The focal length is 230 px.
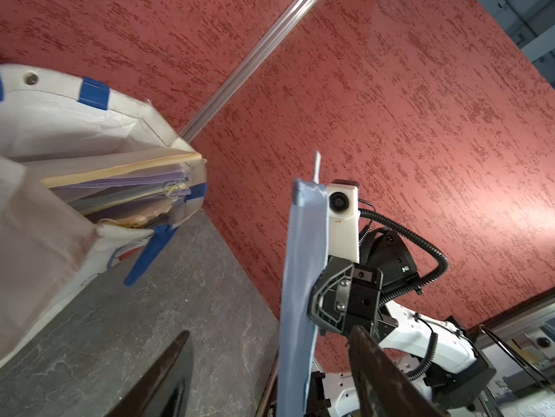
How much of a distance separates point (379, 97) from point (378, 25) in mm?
183

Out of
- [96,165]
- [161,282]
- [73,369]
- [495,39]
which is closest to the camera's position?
[96,165]

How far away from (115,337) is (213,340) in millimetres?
211

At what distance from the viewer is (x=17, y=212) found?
0.200 meters

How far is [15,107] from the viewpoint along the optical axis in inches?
10.43

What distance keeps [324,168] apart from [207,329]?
1.758ft

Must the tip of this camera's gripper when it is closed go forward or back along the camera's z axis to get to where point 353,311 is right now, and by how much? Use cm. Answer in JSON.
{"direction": "forward", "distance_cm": 14.4}

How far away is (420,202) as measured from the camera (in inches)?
27.20

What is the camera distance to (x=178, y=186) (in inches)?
14.42

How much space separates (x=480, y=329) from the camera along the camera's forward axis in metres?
0.552

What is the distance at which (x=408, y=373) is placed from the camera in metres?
0.395

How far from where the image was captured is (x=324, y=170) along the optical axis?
2.458 feet

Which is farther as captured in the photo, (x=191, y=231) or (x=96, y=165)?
(x=191, y=231)

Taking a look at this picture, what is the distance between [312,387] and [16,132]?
0.625 metres

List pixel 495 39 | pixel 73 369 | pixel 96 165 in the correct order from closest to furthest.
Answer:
pixel 96 165 → pixel 73 369 → pixel 495 39

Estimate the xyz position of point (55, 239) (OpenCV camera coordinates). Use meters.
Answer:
(-0.203, 0.027, 0.209)

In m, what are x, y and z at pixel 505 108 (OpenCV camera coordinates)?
(0.589, -0.241, 0.614)

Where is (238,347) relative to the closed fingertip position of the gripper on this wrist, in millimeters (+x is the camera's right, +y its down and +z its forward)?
(-94, 271, 481)

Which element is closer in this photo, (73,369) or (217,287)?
(73,369)

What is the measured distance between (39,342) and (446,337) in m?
0.609

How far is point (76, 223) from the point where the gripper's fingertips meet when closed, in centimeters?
20.4

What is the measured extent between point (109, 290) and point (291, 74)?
71.6 cm

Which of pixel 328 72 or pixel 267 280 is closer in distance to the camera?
pixel 328 72

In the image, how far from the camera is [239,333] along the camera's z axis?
60.6 centimetres

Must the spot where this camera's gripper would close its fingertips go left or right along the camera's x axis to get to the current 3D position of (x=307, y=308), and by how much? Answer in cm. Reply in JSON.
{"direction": "right", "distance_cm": 2.6}

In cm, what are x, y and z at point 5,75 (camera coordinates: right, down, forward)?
(-28.2, -12.9, 23.4)

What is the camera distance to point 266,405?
0.540m
